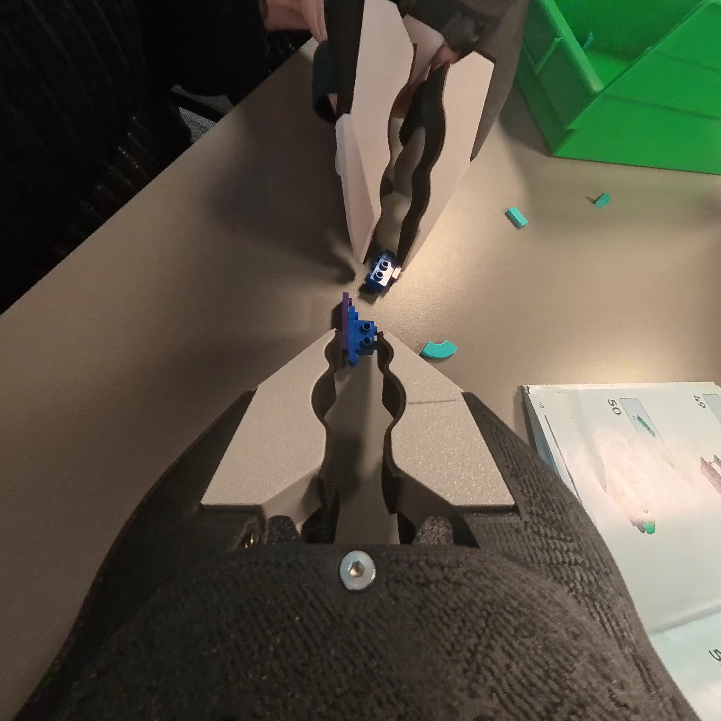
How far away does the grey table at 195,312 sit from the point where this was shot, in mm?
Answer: 143 millimeters
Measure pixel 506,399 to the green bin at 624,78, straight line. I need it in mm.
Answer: 225 millimeters
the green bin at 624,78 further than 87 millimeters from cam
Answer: Yes
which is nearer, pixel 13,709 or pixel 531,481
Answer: Pixel 531,481
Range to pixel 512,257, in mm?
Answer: 211 millimeters
